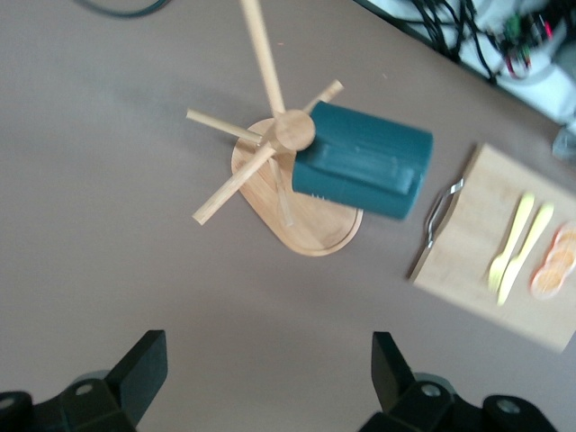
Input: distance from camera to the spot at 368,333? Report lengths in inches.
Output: I'd say 22.3 inches.
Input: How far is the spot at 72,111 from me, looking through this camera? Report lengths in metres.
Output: Maybe 0.448 metres.
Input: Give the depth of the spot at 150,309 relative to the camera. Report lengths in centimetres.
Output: 50.5 centimetres, roughly.
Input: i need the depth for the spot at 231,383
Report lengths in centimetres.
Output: Somewhere near 54.4 centimetres.
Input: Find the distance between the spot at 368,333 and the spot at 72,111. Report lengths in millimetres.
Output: Straight line: 536 millimetres.
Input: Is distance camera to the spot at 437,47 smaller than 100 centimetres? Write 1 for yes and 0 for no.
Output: 1
